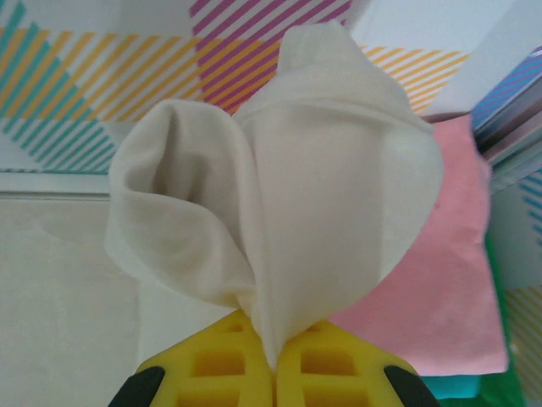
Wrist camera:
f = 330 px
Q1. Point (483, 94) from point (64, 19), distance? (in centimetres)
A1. 29 centimeters or so.

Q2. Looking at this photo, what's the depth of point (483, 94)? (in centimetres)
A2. The camera is 25 centimeters from point (483, 94).

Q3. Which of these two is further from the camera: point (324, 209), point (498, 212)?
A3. It's point (498, 212).

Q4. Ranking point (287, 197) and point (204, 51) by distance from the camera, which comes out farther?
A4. Point (204, 51).

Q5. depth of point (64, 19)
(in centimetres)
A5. Close to 18 centimeters.

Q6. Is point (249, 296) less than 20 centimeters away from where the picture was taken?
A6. Yep

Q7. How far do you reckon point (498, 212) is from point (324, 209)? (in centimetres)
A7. The distance is about 30 centimeters.

